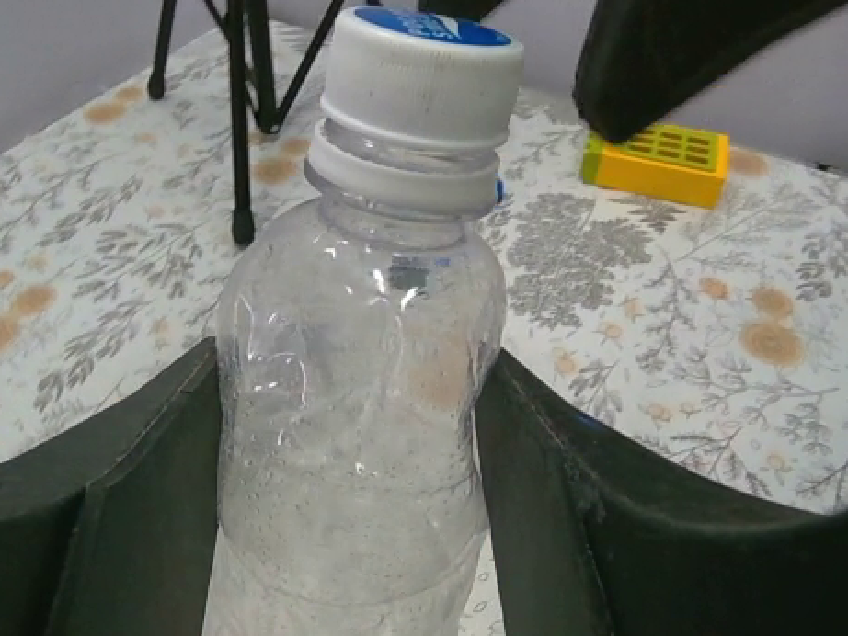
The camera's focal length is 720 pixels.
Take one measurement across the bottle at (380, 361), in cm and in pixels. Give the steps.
True span ~ 4.8 cm
Endpoints: (217, 351), (488, 369)
Span in pixels = sqrt((488 - 217)**2 + (369 - 351)**2) = 272 px
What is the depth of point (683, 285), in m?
0.519
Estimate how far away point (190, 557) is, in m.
0.112
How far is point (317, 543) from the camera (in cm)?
12.4
